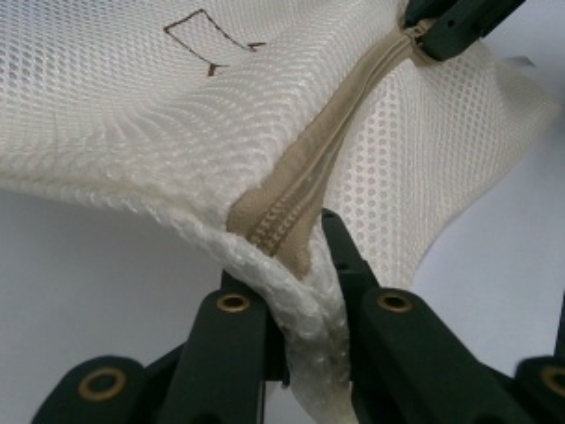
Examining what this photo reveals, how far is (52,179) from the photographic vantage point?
0.290ft

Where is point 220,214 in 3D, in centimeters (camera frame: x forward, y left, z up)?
(8.0, 1.3, -0.1)

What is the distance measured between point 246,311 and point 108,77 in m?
0.140

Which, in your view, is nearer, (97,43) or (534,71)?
(97,43)

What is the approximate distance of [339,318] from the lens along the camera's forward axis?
0.252ft

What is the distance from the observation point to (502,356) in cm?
16.0

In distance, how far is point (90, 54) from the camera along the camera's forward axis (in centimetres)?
16.7

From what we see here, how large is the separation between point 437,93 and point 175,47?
12.6 cm

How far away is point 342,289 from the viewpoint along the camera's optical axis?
79mm

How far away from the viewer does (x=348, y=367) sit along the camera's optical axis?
0.257 feet

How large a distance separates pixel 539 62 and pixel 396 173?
0.782ft

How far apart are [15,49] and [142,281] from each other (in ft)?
0.320

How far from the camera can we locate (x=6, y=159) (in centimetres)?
9.5

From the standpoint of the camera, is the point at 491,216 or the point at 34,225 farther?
the point at 491,216

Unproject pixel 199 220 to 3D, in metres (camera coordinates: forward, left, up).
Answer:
(0.079, 0.016, -0.002)

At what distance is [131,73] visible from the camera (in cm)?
17.5

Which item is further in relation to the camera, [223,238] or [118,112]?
[118,112]

